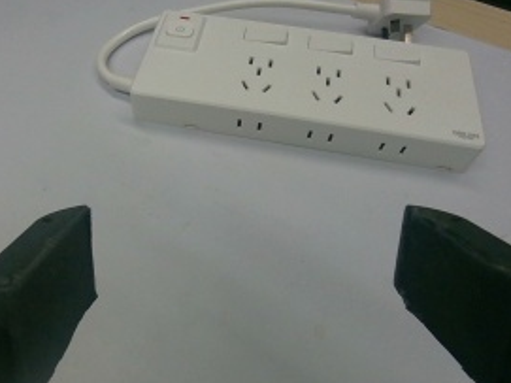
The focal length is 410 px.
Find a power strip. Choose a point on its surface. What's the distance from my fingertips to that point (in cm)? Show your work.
Where the fingertips would meet: pixel (239, 227), depth ≈ 11.2 cm
Power strip: pixel (370, 97), depth ≈ 25.1 cm
Ahead = object depth - fingertip depth = 25.1 - 11.2 = 13.9 cm
Right of the fingertips ≈ 9.2 cm
Down from the fingertips ≈ -7.2 cm
Distance = √(ahead² + right² + down²) = √(13.9² + 9.2² + (-7.2)²) = 18.2 cm
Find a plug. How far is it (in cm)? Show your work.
Location: (395, 17)
Edge pixels: (359, 16), (428, 16)
Span in the image = 428 - 359 = 69 px
Actual span ≈ 4.8 cm
Depth = focal length × actual span / span in the image = 410 × 4.8 / 69 = 28.5 cm
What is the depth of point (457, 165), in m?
0.248
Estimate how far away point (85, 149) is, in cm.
25.9
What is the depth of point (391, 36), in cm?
30.1
